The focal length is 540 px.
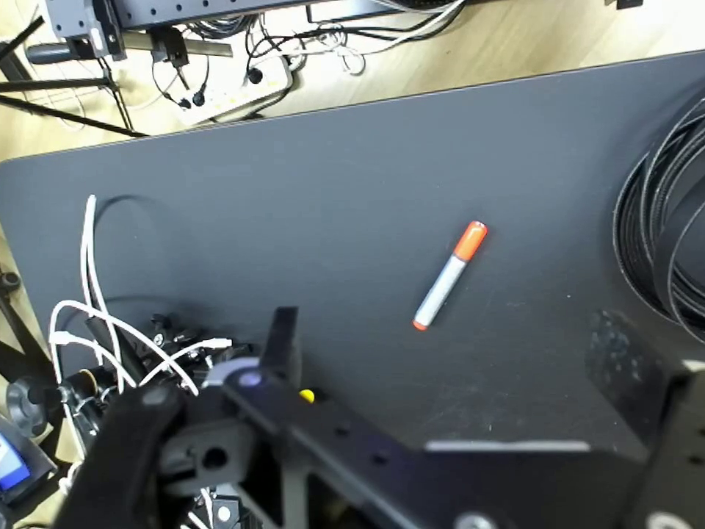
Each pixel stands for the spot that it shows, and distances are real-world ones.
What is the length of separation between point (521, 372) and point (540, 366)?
21mm

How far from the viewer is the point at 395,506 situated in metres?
0.073

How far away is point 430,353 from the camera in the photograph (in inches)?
23.54

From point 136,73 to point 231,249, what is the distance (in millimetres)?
1044

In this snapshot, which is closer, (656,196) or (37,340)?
(656,196)

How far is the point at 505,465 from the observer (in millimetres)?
92

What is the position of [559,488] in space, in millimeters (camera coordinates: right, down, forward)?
(33, 36, 87)

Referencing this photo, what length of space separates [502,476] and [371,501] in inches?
1.00

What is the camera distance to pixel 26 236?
70.4 centimetres

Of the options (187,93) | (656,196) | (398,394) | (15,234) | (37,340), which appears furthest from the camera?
(37,340)

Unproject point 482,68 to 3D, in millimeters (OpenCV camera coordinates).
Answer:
(282, -424, 1173)

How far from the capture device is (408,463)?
0.083m

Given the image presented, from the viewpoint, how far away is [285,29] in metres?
1.229

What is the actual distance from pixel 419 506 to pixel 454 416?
0.574 meters

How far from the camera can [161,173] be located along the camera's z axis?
61.3 cm

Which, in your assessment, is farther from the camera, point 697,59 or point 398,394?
point 398,394

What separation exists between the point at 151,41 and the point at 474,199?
399 millimetres

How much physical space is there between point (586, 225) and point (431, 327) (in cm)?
18.7

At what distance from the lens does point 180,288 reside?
2.175ft

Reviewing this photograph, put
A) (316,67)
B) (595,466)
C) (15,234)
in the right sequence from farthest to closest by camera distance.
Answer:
1. (316,67)
2. (15,234)
3. (595,466)

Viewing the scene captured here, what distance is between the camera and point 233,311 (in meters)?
0.653

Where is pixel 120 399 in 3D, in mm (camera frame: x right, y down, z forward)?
(-46, 27, 107)

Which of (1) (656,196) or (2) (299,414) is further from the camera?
(1) (656,196)
